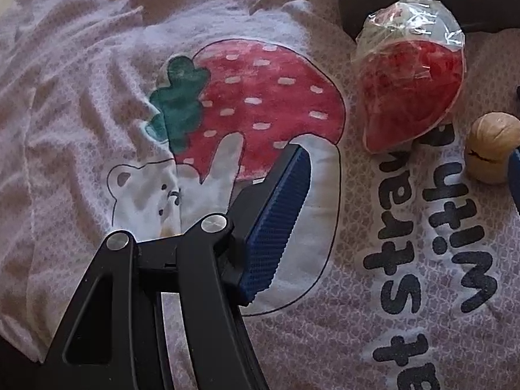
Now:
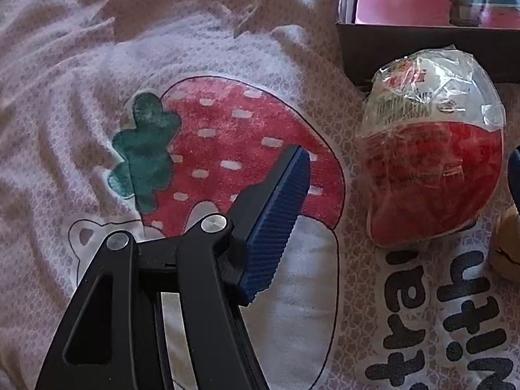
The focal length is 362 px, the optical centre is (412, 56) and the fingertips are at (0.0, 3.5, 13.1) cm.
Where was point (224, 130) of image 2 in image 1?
[247, 76]
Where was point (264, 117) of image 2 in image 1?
[279, 63]
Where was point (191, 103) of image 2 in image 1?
[219, 60]
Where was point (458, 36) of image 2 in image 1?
out of view
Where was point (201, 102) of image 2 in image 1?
[227, 58]
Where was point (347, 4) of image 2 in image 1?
out of view
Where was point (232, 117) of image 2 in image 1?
[253, 66]
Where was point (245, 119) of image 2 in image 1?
[264, 66]
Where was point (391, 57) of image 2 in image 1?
[377, 9]
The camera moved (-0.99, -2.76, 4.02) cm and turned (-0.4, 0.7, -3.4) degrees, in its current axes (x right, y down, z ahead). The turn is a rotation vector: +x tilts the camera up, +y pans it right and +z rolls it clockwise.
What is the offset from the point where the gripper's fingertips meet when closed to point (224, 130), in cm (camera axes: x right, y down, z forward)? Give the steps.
In image 1: (247, 76)
Lens distortion: too large to triangulate
Depth ~ 13.9 cm
Right of the camera ~ -8.1 cm
Down from the camera ~ 3.2 cm
From the fingertips = (right, down, depth) - fingertips = (-8.1, 3.2, 13.9) - (0.0, 3.5, 13.1) = (-8.1, -0.3, 0.8) cm
Between the fingers? no
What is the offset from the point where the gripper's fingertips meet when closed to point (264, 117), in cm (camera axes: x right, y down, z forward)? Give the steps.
In image 1: (279, 63)
Lens distortion: significant, but it mostly cancels in the depth
With the camera's turn undone = (279, 63) rotated by (0.4, -0.7, 3.4) degrees = (274, 52)
Shift in y = 52 - 117 = -65 px
Pixels from centre = 52 - 56 = -4 px
Depth = (focal length * move down - pixels from centre * move ahead) / shift = (362 * (-2.76) - (-4) * 4.02) / (-65) = (-999.12 - (-16.08)) / (-65) = -983.04 / (-65) = 15.1 cm
Right of the camera ~ -6.7 cm
Down from the camera ~ 2.7 cm
From the fingertips = (right, down, depth) - fingertips = (-6.7, 2.7, 15.1) - (0.0, 3.5, 13.1) = (-6.7, -0.8, 2.0) cm
Between the fingers? no
